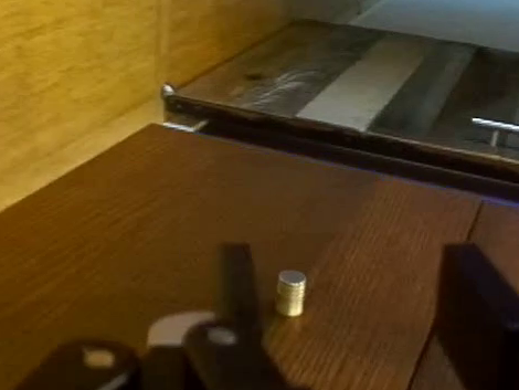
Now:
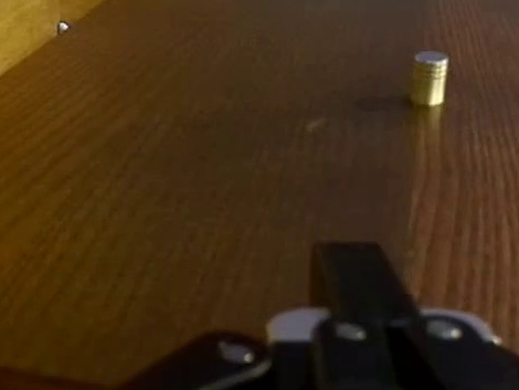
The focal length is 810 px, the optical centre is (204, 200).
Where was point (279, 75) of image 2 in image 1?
[197, 264]
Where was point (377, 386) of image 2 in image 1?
on the gripper
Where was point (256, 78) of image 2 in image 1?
[177, 264]
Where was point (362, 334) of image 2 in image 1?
on the gripper
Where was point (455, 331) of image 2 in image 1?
on the gripper
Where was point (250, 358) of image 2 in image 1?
on the gripper
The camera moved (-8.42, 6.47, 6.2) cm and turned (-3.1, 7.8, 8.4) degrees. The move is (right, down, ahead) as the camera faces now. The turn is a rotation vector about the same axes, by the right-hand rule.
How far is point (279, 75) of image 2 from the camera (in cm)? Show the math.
Match in image 1: (197, 264)
Lens distortion: small
Corrected for the turn = (197, 264) rotated by (3.1, -7.8, -8.4) degrees = (93, 229)
Disparity in x = 93 − 279 = -186 px
Pixels from centre = 93 − 204 = -111 px
Depth = (focal length × move right − pixels from centre × move ahead) / disparity = (810 × (-8.42) − (-111) × 6.2) / (-186) = (-6820.2 − (-688.2)) / (-186) = -6132 / (-186) = 33.0 cm
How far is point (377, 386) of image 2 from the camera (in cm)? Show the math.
Match in image 1: it moves with the camera, so can't triangulate
Depth ≈ 10.6 cm
